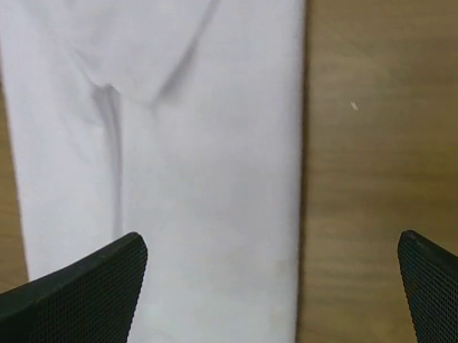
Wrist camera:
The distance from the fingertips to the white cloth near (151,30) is 17.1 cm.
